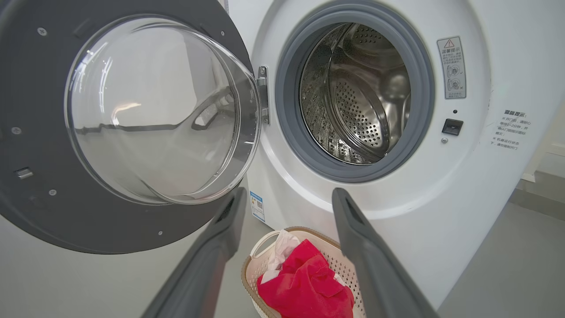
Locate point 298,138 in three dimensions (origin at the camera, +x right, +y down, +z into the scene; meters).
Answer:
(0.048, -0.053, 0.578)

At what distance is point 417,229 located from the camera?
0.397 m

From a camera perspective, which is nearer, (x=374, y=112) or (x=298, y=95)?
(x=298, y=95)

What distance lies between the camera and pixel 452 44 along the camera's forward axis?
28.9 cm

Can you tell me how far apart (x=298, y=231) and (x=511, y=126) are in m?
0.483

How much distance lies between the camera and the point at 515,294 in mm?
536

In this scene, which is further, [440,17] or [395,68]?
[395,68]

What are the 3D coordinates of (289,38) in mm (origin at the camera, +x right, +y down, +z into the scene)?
(20, -259, 462)

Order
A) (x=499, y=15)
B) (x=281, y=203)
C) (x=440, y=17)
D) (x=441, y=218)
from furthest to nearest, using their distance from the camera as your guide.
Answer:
(x=281, y=203) → (x=441, y=218) → (x=440, y=17) → (x=499, y=15)

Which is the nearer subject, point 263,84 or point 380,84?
point 263,84

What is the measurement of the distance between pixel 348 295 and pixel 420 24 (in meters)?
0.526

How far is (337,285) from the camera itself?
47.1 cm

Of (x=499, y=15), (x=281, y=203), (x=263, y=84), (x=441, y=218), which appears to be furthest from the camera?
(x=281, y=203)

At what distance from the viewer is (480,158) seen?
299 millimetres

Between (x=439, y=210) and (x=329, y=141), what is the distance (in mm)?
470

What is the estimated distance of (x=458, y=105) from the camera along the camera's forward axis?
0.311 m

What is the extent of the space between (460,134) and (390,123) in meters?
0.414

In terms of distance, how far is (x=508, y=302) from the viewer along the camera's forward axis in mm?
519

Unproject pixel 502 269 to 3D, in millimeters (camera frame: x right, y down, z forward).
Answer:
(669, 331, 607)

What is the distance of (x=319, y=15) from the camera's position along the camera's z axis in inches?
15.75

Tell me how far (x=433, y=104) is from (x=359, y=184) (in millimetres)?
213

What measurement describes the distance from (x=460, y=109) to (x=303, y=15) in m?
0.325

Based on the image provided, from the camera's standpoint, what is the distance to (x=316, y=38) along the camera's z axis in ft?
1.532
